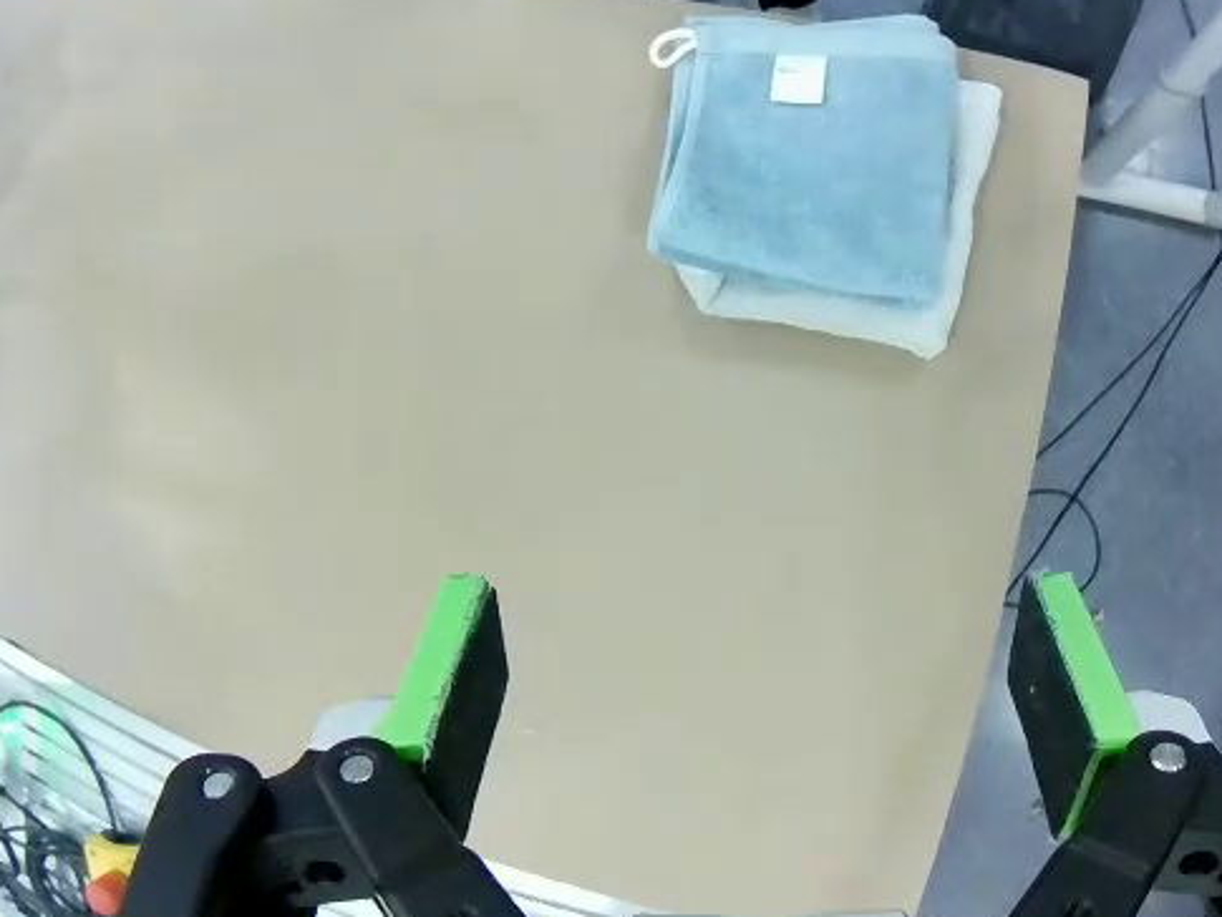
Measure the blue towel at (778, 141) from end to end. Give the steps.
Real size: about 17.7 cm
Endpoints: (668, 127), (950, 165)
Size in the image = sqrt((950 - 668)^2 + (165 - 127)^2) = 285 px
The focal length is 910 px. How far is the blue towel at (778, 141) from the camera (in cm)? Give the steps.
Depth = focal length * real size / size in the image = 910 * 17.7 / 285 = 56.5 cm
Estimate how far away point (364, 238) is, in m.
0.598
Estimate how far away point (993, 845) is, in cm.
138.2
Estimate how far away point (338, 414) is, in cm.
58.7
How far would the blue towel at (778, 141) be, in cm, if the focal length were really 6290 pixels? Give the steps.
Depth = focal length * real size / size in the image = 6290 * 17.7 / 285 = 390.6 cm
